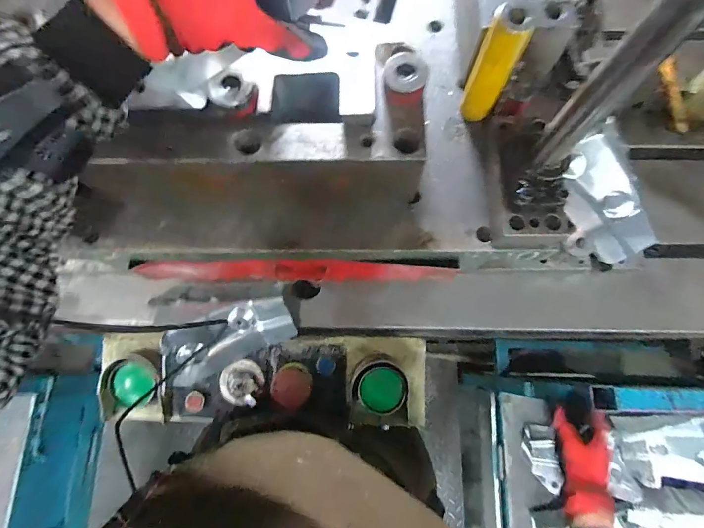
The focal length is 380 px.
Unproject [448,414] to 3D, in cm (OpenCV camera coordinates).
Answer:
(31.7, 49.1, 123.5)

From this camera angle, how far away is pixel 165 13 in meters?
0.232

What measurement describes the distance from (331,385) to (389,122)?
1.277ft

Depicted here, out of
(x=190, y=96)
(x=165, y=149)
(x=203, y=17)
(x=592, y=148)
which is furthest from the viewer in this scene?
(x=592, y=148)

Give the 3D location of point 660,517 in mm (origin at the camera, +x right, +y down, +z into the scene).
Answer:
(670, 550, 820)

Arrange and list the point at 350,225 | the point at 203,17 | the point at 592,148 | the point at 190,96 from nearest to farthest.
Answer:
1. the point at 203,17
2. the point at 190,96
3. the point at 350,225
4. the point at 592,148

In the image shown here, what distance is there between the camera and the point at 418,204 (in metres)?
0.469

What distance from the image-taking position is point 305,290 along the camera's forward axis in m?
0.573

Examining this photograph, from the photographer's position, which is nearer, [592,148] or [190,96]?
[190,96]

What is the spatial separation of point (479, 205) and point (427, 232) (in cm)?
7.4

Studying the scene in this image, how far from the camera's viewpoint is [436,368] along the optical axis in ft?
4.127

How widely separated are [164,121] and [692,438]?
1.187 metres

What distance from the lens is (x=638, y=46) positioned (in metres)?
0.253

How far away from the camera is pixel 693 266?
554 millimetres

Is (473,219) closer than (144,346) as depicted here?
Yes

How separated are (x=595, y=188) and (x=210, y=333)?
1.956ft

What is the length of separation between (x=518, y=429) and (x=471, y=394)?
0.306 m

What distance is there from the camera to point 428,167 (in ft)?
1.565

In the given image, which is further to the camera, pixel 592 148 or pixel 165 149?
pixel 592 148

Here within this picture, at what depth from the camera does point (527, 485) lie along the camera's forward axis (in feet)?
2.939

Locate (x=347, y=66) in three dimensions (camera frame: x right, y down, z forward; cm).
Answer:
(-0.5, -20.5, 39.1)

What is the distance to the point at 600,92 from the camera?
0.293 metres

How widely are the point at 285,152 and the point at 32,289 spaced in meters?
0.234
